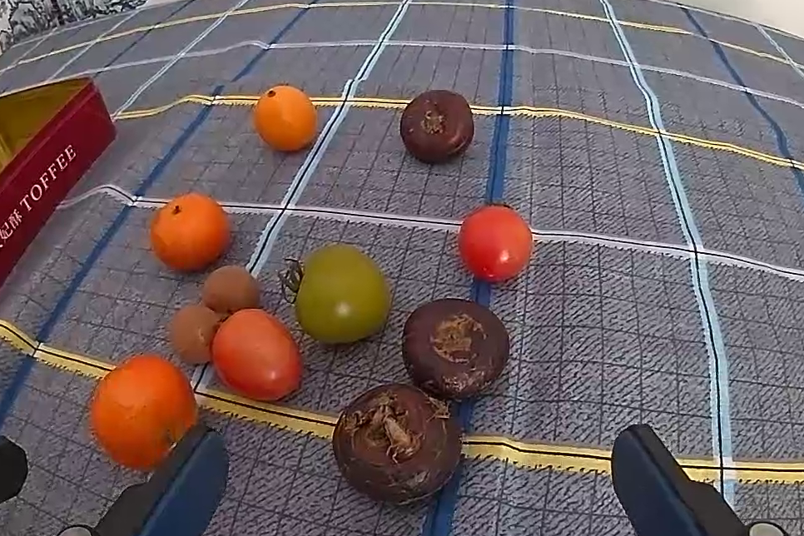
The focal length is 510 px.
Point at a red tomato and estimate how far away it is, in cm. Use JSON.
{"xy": [495, 235], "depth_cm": 20.5}
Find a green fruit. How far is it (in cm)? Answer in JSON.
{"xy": [342, 295], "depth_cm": 18.1}
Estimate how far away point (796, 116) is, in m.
0.321
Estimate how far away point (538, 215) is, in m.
0.248
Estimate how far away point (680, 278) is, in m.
0.218
